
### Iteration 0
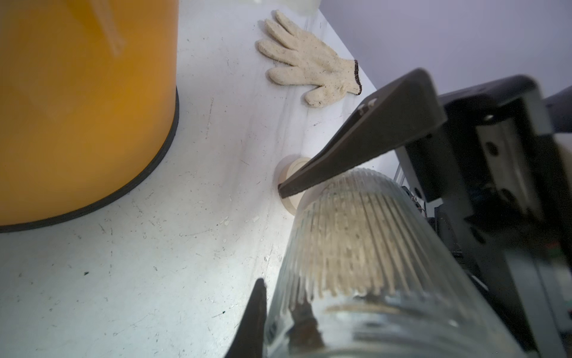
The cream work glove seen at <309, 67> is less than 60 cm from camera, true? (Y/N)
Y

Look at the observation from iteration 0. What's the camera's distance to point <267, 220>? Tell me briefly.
It's roughly 25.7 cm from the lens.

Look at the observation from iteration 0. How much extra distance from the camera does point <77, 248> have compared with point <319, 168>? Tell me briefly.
I'd say 6.8 cm.


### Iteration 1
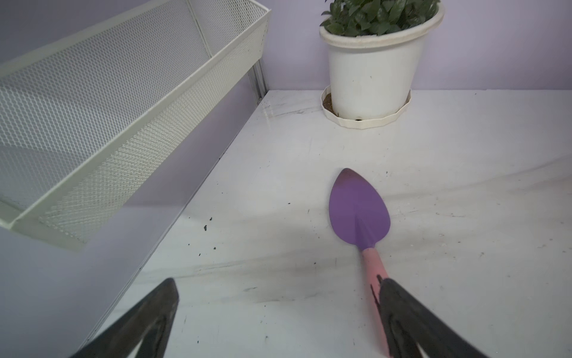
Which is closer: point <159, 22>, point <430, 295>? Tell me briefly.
Point <430, 295>, it seems.

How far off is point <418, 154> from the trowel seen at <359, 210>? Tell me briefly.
It's about 13.8 cm.

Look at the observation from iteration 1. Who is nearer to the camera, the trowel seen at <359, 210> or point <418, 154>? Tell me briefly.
The trowel seen at <359, 210> is nearer the lens.

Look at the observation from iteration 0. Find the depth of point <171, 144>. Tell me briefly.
22.0 cm.

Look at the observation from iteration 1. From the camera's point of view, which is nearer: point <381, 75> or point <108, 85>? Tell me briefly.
Point <108, 85> is closer to the camera.

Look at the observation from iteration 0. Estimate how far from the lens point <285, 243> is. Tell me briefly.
Looks like 26.3 cm.

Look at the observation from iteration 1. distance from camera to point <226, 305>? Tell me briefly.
Depth: 23.1 cm.

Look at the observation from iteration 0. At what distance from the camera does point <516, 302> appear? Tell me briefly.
Roughly 8.3 cm from the viewpoint.

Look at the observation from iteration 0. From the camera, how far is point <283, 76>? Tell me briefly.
31.9 cm.

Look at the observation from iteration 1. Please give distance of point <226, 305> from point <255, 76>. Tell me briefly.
I get 49.2 cm.

